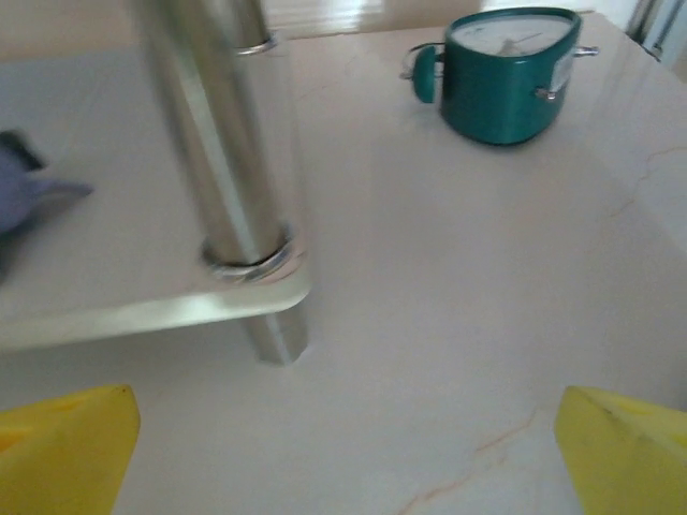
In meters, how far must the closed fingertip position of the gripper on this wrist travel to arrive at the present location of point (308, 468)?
0.075

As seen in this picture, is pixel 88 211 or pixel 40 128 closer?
pixel 88 211

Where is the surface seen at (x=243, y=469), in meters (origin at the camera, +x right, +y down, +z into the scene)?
(-0.036, 0.078, 0.154)

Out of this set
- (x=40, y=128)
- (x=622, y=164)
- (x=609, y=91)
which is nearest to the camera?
(x=40, y=128)

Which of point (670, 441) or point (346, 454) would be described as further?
point (346, 454)

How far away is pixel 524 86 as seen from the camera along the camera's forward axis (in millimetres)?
236

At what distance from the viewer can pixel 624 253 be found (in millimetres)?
207

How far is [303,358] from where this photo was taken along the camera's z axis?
18.2 cm

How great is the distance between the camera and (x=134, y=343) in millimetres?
193

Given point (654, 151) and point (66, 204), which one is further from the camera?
point (654, 151)

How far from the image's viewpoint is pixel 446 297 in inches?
7.77

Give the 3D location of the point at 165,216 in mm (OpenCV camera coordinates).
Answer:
(-63, -15, 151)

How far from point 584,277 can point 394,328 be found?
0.313 ft

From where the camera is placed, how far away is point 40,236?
0.148 metres

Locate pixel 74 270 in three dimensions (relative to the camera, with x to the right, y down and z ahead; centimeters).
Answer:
(-8.7, 0.4, 13.6)

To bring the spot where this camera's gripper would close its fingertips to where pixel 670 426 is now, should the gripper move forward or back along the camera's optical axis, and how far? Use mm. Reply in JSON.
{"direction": "back", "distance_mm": 22}

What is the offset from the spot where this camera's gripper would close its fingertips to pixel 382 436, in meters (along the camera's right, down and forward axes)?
(0.014, 0.034, 0.065)

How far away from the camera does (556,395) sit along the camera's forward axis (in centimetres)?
16.4

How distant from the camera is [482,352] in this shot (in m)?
0.178

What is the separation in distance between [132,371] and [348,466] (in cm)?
10.2

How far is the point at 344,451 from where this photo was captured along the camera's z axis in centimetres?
15.6

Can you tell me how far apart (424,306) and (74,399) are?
14.5cm

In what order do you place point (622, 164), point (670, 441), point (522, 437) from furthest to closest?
1. point (622, 164)
2. point (522, 437)
3. point (670, 441)

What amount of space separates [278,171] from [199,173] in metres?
0.057

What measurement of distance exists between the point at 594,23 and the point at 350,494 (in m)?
0.442

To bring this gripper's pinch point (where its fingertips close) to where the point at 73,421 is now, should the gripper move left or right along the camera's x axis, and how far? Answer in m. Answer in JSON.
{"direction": "left", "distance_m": 0.049}

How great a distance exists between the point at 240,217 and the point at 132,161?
0.087 m
